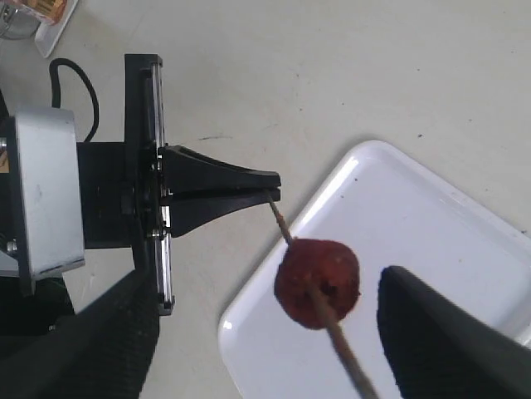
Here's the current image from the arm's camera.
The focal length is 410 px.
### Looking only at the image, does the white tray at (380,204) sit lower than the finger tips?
no

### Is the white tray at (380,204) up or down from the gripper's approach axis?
down

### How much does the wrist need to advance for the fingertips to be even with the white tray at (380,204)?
224 millimetres

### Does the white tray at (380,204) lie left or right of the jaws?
right

